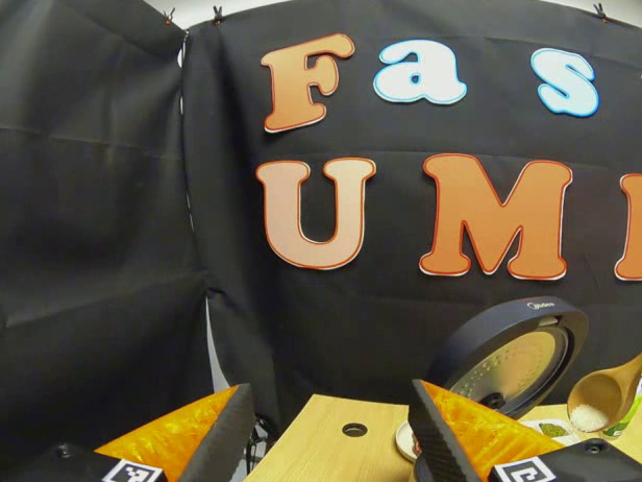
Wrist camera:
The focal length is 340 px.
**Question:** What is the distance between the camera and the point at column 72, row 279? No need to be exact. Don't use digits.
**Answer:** fifty-eight centimetres

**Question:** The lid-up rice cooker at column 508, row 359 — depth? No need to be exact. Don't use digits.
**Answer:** thirty-five centimetres

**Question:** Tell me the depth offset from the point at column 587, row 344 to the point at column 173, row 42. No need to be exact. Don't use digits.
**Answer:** twenty-seven centimetres

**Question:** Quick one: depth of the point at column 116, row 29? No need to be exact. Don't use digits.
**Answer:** sixty-three centimetres

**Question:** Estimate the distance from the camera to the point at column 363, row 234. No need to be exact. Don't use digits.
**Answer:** eighty-three centimetres

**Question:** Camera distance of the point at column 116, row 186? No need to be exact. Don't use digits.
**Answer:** seventy-three centimetres

